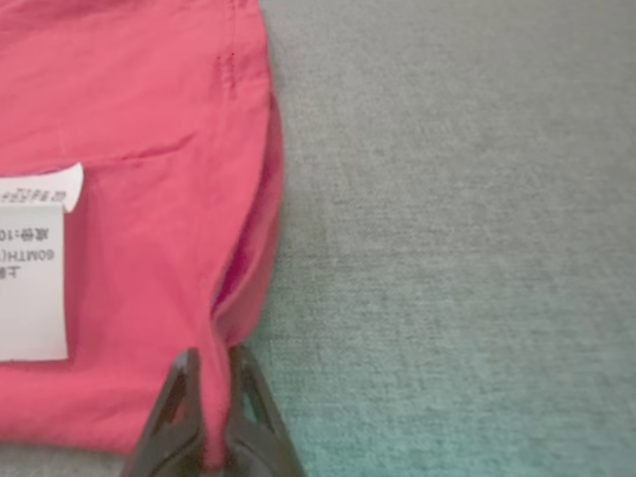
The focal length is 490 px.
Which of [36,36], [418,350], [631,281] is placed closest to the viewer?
[418,350]

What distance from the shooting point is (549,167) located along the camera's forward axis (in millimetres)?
159

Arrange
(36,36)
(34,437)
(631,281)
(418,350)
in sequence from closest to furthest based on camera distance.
(34,437), (418,350), (631,281), (36,36)

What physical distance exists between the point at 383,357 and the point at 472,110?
103 millimetres

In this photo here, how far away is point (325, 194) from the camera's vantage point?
0.143m

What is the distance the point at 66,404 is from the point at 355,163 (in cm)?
10.5

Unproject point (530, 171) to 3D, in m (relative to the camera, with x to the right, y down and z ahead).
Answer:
(0.058, -0.018, 0.157)

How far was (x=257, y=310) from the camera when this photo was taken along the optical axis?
109 mm

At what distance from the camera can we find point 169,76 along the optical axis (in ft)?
0.595

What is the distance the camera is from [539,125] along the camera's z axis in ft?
0.573

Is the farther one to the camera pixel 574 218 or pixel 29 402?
pixel 574 218

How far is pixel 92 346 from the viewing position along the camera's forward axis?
0.319ft

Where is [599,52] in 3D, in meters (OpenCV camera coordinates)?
(0.103, -0.068, 0.218)

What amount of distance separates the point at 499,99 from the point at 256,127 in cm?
8.5

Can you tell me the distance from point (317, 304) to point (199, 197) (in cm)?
4.4

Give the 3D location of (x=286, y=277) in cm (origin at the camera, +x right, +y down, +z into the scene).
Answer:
(-0.8, 1.0, 12.0)

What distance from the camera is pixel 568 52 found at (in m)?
0.216

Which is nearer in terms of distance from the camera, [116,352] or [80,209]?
[116,352]

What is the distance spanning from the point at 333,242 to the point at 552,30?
0.159 meters

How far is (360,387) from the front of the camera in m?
0.102

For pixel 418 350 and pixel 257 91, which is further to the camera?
pixel 257 91

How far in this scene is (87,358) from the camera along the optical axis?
95 mm

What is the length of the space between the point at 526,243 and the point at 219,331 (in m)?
0.082
